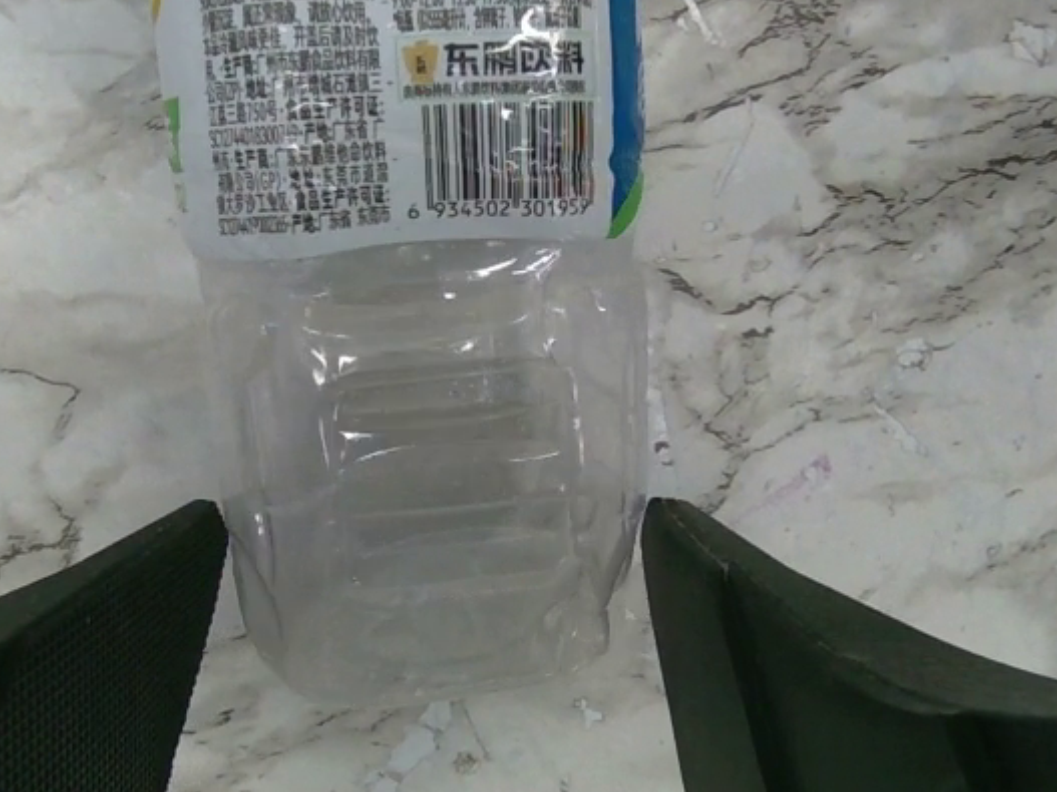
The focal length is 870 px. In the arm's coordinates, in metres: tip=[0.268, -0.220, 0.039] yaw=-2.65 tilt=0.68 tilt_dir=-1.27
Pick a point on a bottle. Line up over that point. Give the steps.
Bottle: at (462, 440)
Going straight down, the gripper lands at: (426, 507)
Offset right in the image ≈ 0.006 m
Offset up in the image ≈ 0.011 m
Image right, in the arm's axes = (cos(yaw), sin(yaw)) = (cos(-2.65), sin(-2.65)) = (-0.882, -0.472)
Image up, in the arm's axes = (-sin(yaw), cos(yaw)) = (0.472, -0.882)
Move = offset right · image right + offset up · image up = 0.006 · (-0.882, -0.472) + 0.011 · (0.472, -0.882) = (0.000, -0.013) m
New position = tip + move = (0.268, -0.220) + (0.000, -0.013) = (0.268, -0.233) m
Distance to move = √(0.000² + (-0.013)²) = 0.013 m
Lined up before moving (within 0.02 m)? 0.013 < 0.02, so yes
